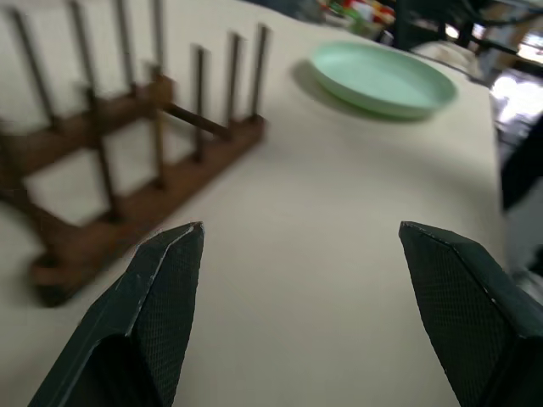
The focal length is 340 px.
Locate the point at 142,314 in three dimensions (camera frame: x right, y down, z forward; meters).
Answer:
(-0.024, 0.020, 0.061)

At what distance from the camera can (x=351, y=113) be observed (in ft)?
1.204

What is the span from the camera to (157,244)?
0.079 meters

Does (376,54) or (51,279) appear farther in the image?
(376,54)

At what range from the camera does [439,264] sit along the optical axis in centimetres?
8.1

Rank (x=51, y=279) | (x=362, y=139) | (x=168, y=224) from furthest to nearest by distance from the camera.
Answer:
(x=362, y=139) → (x=168, y=224) → (x=51, y=279)

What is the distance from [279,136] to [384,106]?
131 mm

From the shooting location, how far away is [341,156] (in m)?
0.299

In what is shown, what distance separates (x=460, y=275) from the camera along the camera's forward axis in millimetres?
72

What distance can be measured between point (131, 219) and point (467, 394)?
17.1 centimetres

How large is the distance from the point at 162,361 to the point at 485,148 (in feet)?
1.324

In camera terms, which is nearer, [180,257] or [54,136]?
[180,257]

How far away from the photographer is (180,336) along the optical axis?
0.078 m

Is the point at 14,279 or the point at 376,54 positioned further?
the point at 376,54

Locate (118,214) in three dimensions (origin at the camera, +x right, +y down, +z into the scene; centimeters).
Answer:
(-8.4, 0.5, 18.4)

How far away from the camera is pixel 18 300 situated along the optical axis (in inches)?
6.23

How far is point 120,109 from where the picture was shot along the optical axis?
267 millimetres

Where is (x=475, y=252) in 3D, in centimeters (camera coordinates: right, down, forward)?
(4.5, 1.0, 7.4)

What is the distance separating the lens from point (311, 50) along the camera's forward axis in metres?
0.484

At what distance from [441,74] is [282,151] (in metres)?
0.303

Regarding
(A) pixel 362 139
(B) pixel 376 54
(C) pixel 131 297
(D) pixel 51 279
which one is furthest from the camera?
(B) pixel 376 54

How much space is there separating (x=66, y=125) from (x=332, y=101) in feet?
0.866

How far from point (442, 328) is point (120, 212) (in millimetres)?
165
